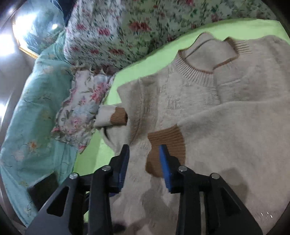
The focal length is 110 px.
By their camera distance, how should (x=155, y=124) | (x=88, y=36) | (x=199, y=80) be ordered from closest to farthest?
(x=199, y=80)
(x=155, y=124)
(x=88, y=36)

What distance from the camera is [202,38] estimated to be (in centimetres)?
16.2

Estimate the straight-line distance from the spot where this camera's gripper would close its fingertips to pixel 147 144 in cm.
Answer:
9.2

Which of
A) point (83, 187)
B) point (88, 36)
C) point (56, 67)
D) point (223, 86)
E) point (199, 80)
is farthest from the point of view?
point (56, 67)

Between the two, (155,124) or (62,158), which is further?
(62,158)

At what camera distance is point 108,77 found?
0.49 metres

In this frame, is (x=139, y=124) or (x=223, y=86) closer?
(x=223, y=86)

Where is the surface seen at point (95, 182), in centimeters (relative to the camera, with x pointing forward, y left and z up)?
(6.0, 3.2, -4.3)

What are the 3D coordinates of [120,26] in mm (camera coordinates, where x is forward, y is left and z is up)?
(228, 67, 264)

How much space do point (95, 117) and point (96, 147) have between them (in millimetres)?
154

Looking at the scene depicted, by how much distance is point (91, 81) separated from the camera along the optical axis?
1.555ft

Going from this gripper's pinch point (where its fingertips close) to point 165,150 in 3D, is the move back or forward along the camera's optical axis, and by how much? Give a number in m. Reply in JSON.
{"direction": "back", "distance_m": 0.022}

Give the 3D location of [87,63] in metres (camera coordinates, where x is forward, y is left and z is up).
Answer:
(0.465, 0.294, 0.288)

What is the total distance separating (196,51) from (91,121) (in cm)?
50.8

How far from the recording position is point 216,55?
144 millimetres

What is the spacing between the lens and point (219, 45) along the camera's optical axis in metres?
0.14

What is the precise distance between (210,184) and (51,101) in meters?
0.67

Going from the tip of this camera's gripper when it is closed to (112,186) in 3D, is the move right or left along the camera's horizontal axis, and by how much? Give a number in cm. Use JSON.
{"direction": "left", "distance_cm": 2.3}

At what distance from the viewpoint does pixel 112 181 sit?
6.8cm

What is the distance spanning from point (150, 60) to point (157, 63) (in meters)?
0.05

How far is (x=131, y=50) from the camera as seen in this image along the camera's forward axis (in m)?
0.33

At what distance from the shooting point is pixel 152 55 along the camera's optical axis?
309mm

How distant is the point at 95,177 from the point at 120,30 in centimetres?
35.0

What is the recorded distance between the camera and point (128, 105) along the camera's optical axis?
0.799 ft

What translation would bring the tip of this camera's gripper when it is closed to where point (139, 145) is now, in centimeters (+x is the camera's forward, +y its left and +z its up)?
(10.7, 1.2, -2.1)

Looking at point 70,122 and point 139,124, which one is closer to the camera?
point 139,124

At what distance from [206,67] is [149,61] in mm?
198
